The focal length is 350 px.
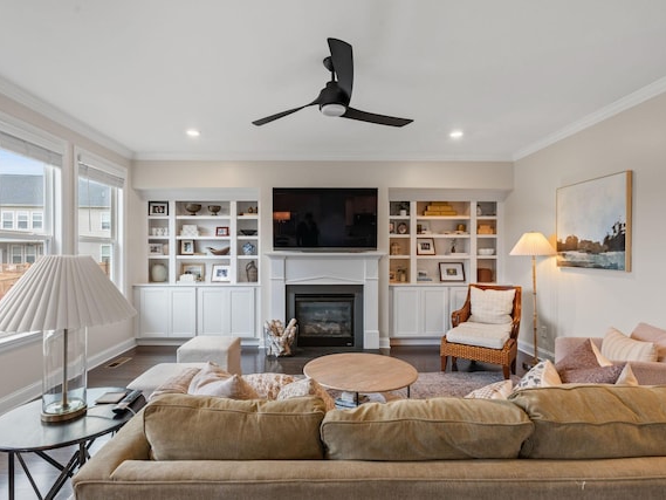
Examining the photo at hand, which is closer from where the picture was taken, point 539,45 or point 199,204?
point 539,45

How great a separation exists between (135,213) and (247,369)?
8.62 ft

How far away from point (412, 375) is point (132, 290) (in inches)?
154

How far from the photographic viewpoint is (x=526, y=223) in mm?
4434

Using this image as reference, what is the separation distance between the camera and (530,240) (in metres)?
3.76

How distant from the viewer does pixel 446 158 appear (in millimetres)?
4667

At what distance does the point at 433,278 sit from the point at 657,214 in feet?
8.93

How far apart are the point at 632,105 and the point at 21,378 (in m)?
5.57

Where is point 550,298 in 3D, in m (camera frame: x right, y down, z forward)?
(2.47, 0.54, 3.98)

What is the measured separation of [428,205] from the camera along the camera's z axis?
16.8 feet

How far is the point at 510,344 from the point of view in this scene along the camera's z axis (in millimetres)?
3449

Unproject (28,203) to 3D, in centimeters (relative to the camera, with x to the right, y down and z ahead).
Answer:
(-270, -42, 310)

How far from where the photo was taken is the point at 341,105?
2.28 m

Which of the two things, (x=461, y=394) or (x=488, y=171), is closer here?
(x=461, y=394)

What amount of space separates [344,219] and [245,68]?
240 cm

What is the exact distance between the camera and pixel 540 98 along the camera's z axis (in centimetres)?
295

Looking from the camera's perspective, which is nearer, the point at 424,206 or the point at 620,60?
the point at 620,60

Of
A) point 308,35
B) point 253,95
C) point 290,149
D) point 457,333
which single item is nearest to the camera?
point 308,35

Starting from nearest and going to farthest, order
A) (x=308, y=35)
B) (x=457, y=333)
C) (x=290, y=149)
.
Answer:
(x=308, y=35) < (x=457, y=333) < (x=290, y=149)

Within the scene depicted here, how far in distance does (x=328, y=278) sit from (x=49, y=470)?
3.16 metres

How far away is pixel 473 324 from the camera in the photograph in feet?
12.7

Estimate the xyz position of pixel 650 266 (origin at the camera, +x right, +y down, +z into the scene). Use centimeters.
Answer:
(250, 13, 276)

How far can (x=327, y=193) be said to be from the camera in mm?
4523
